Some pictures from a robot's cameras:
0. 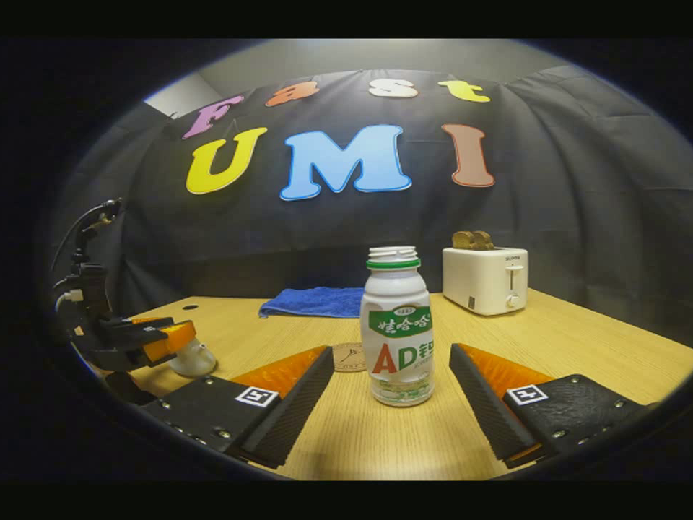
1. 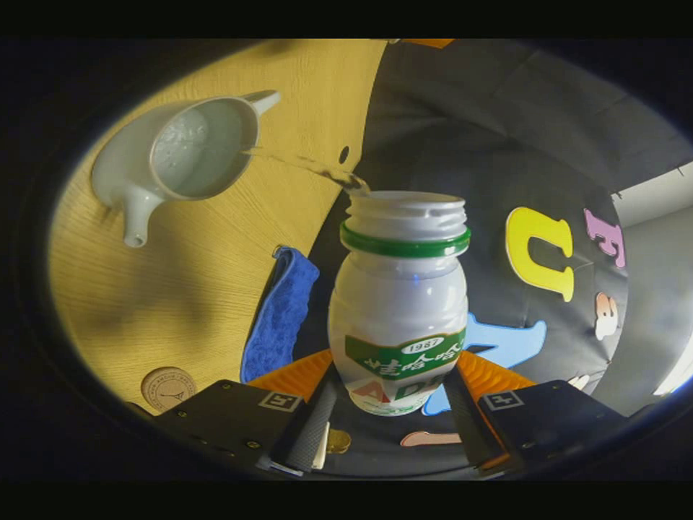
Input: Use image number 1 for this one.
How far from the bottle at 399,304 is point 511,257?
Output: 51.4 centimeters
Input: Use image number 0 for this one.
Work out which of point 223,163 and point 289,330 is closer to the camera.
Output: point 289,330
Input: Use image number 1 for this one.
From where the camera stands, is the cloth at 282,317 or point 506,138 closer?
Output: the cloth at 282,317
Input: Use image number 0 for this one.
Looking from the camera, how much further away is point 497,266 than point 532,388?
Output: 32.9 centimeters
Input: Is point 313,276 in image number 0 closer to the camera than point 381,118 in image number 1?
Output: no
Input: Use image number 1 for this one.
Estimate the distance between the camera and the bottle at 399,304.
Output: 7.5 centimeters
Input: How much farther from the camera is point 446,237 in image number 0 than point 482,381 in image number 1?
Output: 52.5 centimeters
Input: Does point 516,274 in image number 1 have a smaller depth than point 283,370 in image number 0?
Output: no
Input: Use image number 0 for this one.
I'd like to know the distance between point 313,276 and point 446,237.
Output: 39.7 centimeters
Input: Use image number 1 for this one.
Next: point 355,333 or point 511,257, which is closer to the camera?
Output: point 355,333
